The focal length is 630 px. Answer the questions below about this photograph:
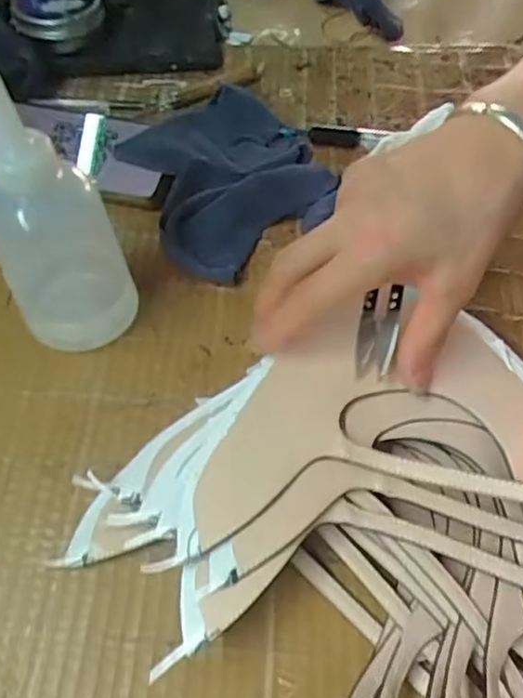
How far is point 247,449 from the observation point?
341 millimetres

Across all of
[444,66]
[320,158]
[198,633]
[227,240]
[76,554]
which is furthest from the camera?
[444,66]

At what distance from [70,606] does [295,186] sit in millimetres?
286

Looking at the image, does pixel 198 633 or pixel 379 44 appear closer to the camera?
pixel 198 633

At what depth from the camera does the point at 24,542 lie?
0.31 m

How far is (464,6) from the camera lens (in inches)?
25.11

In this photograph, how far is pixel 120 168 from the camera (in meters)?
0.45

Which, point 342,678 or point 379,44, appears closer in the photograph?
point 342,678

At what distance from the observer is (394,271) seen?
28.6cm

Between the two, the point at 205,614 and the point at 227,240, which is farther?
the point at 227,240

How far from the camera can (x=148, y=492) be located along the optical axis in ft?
1.00

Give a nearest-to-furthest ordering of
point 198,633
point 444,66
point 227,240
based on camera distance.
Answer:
1. point 198,633
2. point 227,240
3. point 444,66

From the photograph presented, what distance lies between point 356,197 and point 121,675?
0.24m

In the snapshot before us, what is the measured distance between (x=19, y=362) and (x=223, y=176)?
0.574 ft

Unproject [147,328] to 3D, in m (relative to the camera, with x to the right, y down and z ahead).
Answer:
(-0.067, -0.012, 0.376)

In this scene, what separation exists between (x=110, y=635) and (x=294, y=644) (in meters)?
0.08

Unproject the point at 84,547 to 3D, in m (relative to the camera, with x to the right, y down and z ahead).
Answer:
(-0.084, 0.095, 0.299)

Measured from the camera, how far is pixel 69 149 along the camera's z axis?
0.46m

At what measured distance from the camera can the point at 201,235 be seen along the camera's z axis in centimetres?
40.1

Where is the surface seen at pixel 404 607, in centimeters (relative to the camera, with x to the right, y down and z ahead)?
(6.5, 11.7, 27.6)

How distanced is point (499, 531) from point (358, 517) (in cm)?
6.7

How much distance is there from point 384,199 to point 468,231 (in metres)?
0.04

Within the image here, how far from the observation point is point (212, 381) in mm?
360
